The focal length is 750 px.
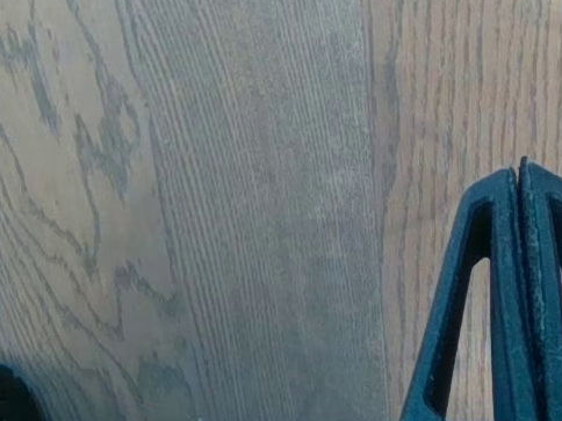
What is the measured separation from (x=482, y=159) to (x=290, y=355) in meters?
0.183

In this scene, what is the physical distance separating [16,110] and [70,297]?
123 millimetres

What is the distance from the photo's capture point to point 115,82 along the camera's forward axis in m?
0.460

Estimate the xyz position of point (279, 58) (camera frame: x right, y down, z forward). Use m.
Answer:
(0.000, -0.085, 0.429)

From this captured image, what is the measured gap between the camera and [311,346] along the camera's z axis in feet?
1.612

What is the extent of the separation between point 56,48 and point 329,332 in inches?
9.11

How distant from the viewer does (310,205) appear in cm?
45.6

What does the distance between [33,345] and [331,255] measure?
0.217 metres

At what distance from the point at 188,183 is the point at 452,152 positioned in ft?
0.524

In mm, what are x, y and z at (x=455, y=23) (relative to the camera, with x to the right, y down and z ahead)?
(94, -102, 396)

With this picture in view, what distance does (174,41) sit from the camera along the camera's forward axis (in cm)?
44.2

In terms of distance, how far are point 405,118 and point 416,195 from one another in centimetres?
4.7

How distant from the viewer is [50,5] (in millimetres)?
453

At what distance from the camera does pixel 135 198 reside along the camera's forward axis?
0.484 metres

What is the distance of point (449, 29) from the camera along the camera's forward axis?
1.307ft

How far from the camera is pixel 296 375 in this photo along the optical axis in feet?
1.648

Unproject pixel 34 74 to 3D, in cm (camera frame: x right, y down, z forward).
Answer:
(-13.8, -7.8, 47.1)

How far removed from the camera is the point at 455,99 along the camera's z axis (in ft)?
1.347
